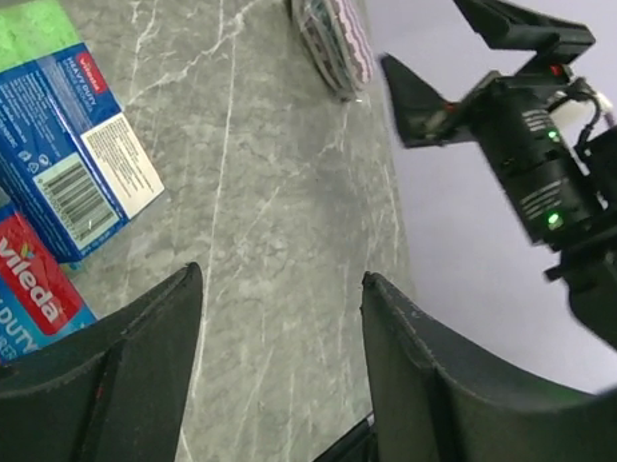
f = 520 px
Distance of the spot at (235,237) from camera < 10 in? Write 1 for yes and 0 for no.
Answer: 0
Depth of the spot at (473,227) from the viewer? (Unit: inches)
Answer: It's about 31.2 in away.
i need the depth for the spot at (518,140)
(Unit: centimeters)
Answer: Approximately 38.6 cm.
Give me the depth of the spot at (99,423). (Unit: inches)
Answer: Roughly 3.0 in.
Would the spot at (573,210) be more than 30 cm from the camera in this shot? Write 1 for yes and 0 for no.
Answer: 1
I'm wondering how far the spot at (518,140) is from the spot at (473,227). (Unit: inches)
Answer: That's roughly 16.6 in.
